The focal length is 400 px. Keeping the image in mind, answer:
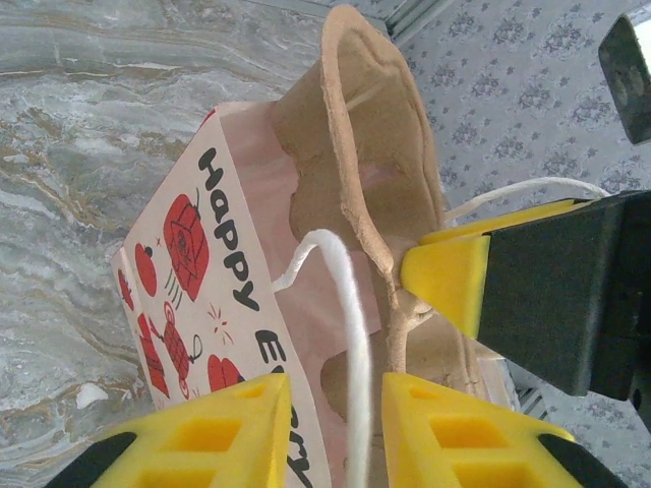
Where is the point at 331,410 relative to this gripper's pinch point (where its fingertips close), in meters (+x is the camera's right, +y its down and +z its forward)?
(-0.001, 0.032, 0.067)

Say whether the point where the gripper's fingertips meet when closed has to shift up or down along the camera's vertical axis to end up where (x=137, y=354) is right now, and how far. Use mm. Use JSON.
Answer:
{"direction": "down", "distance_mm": 61}

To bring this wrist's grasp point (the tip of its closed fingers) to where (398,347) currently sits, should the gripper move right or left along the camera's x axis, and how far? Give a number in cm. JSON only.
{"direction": "right", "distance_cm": 2.2}

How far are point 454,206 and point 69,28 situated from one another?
0.65m

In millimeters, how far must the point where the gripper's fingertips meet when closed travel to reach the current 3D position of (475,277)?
62

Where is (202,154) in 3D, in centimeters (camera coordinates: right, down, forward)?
(-5.5, -3.9, 17.1)

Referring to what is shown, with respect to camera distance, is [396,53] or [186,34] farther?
[186,34]

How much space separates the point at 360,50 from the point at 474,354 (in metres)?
0.14

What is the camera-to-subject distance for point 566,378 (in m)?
0.12

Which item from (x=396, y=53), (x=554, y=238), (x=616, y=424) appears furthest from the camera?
(x=616, y=424)

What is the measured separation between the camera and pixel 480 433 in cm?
6.9

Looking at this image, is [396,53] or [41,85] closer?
[396,53]

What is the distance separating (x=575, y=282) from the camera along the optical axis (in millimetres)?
115

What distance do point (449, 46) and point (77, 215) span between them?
0.66 metres

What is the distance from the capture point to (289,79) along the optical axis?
0.54m

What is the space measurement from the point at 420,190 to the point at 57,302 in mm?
302

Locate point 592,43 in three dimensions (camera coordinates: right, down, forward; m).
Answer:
(0.373, -0.287, 0.562)

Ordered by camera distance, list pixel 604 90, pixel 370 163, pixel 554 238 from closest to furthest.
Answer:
1. pixel 554 238
2. pixel 370 163
3. pixel 604 90

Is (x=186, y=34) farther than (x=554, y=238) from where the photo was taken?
Yes

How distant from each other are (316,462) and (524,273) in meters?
0.11

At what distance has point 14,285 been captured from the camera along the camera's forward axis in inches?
12.10

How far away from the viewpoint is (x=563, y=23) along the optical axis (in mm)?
583

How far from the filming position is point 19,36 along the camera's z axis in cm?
35.4

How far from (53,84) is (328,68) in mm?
356

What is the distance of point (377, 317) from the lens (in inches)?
5.79

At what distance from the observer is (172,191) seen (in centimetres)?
19.9

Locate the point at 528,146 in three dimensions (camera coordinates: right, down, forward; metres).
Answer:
(0.327, -0.161, 0.655)
